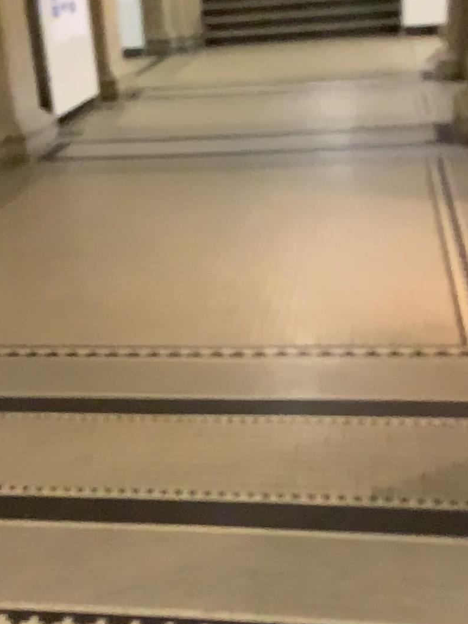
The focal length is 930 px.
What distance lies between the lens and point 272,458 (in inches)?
107

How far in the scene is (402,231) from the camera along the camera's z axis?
181 inches

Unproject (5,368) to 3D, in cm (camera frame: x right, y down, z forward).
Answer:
(-84, 21, 338)

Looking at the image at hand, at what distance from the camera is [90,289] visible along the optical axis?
13.6 feet

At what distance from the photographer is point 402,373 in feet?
10.4

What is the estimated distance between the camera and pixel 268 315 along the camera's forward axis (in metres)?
3.72

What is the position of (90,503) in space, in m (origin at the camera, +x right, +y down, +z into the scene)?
(-0.40, 0.53, 2.55)

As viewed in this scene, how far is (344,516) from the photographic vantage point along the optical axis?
7.95 feet

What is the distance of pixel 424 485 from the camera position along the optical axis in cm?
254

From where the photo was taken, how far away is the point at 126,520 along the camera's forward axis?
97.1 inches

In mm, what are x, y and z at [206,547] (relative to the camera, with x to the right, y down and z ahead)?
(-70, 595, 2339)

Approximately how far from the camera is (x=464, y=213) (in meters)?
4.81
